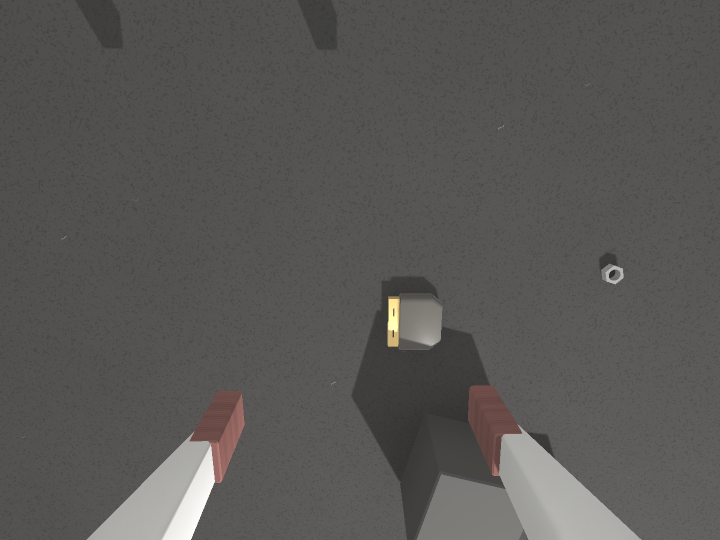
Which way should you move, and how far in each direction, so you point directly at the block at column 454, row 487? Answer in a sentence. Go 51 mm right and 75 mm down.
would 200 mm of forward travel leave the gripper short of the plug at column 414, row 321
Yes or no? No.
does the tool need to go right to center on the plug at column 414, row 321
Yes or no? Yes.
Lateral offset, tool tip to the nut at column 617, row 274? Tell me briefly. 150 mm right.
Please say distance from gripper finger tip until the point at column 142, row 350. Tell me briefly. About 166 mm from the point at column 142, row 350.
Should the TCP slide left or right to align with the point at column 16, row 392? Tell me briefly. Going by the photo, left.
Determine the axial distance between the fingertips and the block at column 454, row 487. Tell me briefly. Looks like 48 mm.
